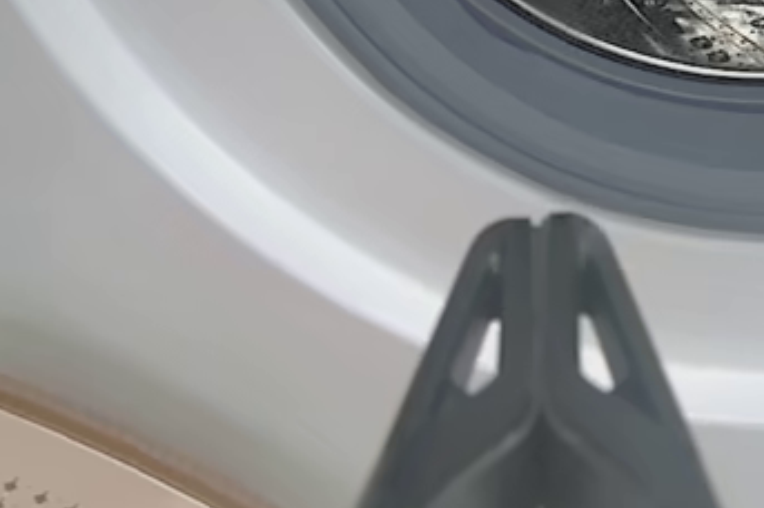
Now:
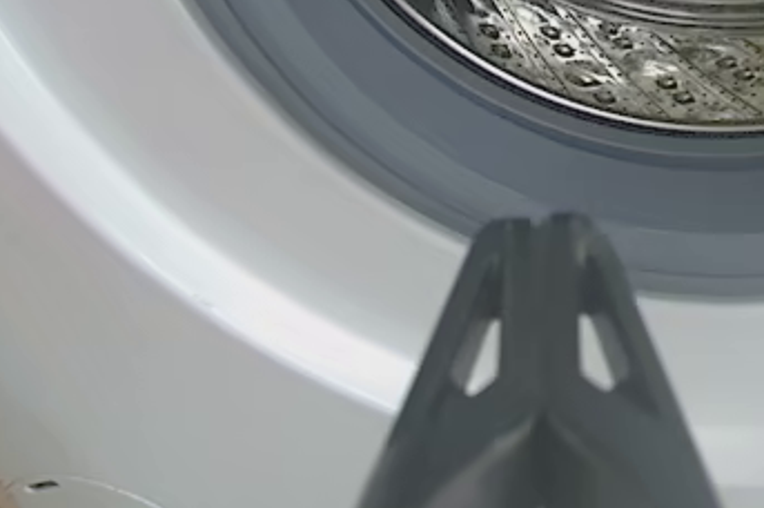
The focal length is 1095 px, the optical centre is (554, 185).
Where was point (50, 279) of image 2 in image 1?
[371, 389]
